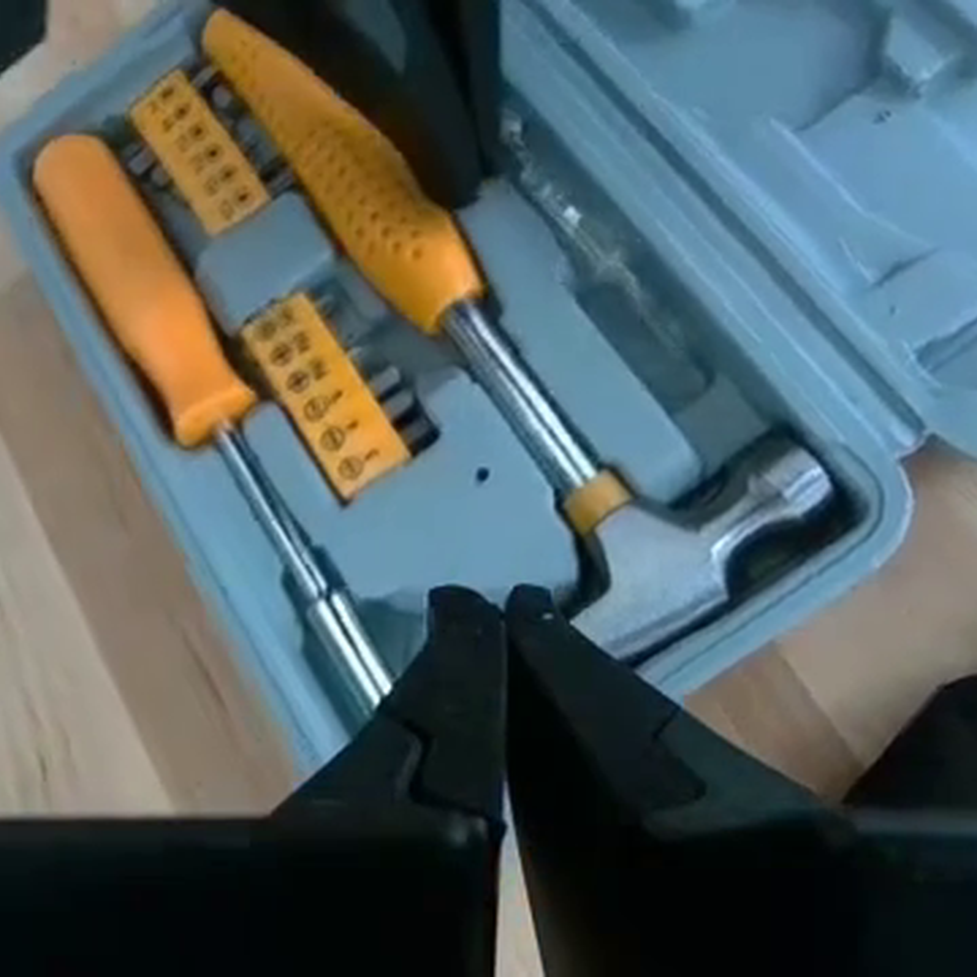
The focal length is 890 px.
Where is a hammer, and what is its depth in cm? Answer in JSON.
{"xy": [660, 557], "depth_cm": 15.9}
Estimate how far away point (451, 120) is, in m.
0.165
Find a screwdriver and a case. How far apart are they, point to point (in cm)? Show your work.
Screwdriver: at (131, 272), depth: about 19.6 cm
Case: at (872, 226), depth: about 17.5 cm
Difference across the image: about 15.5 cm
Depth difference = 19.6 - 17.5 = 2.1 cm
Distance = sqrt(difference across the image^2 + depth difference^2) = sqrt(15.5^2 + 2.1^2) = 15.6 cm
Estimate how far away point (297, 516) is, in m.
0.183
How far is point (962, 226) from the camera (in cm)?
17.3
